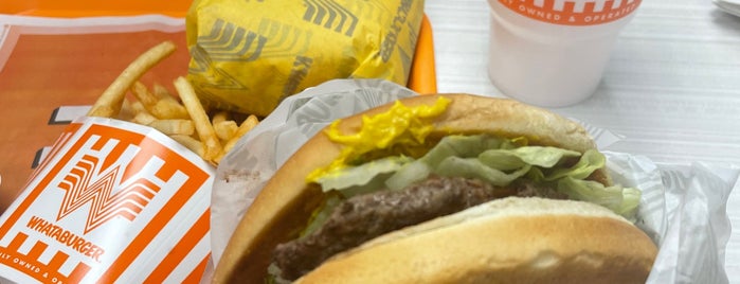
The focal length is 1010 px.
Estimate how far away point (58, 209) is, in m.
0.38
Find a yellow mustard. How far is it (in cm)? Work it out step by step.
Pixel: (382, 134)
Edges: (307, 177), (449, 103)
Span in the image = √((449 - 307)² + (177 - 103)²) = 160 px
Real span ≈ 4.9 cm
Distance from the camera = focal length × real span / span in the image = 1010 × 4.9 / 160 = 30.9 cm
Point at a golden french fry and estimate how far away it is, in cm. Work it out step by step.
Pixel: (128, 80)
Edges: (93, 116), (167, 41)
Span in the image = √((167 - 93)² + (116 - 41)²) = 105 px
Real span ≈ 4.4 cm
Distance from the camera = focal length × real span / span in the image = 1010 × 4.4 / 105 = 42.3 cm
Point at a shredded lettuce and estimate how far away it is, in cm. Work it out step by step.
Pixel: (489, 167)
Edges: (321, 177), (638, 193)
Span in the image = √((638 - 321)² + (193 - 177)²) = 317 px
Real span ≈ 9.8 cm
Distance from the camera = focal length × real span / span in the image = 1010 × 9.8 / 317 = 31.2 cm
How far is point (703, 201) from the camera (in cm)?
33.1
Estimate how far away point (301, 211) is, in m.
0.31
